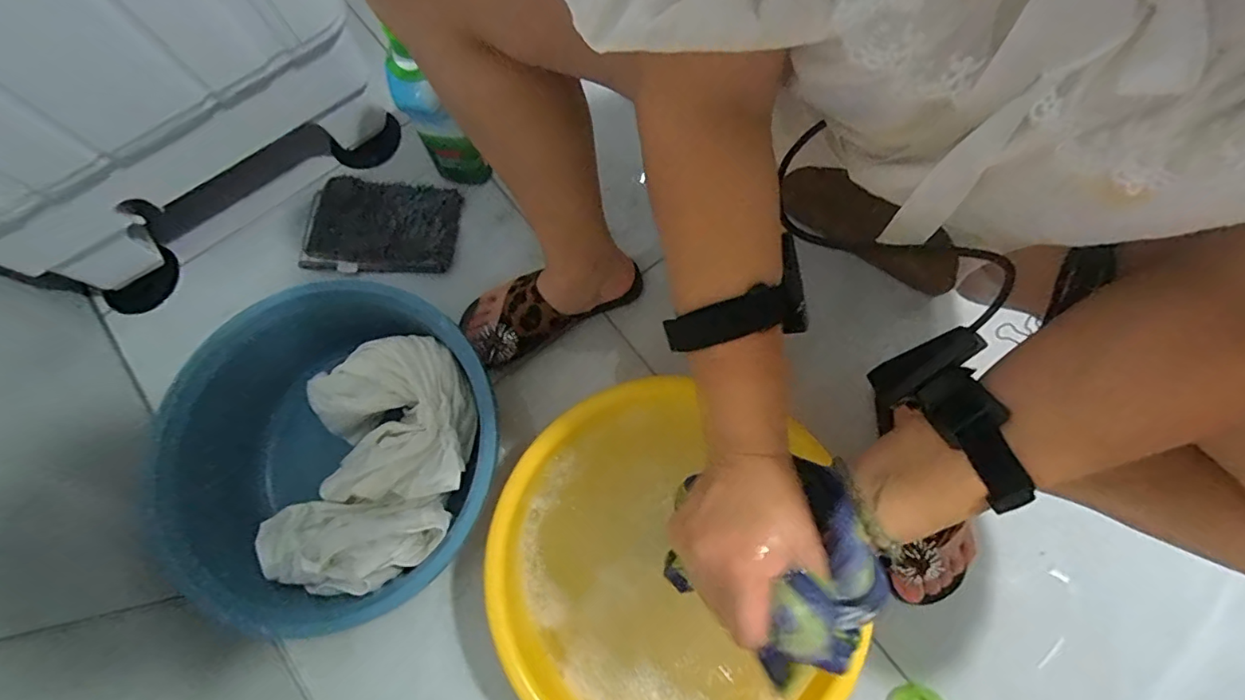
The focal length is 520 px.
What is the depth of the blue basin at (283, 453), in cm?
57.8
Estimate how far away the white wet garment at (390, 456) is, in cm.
57.9
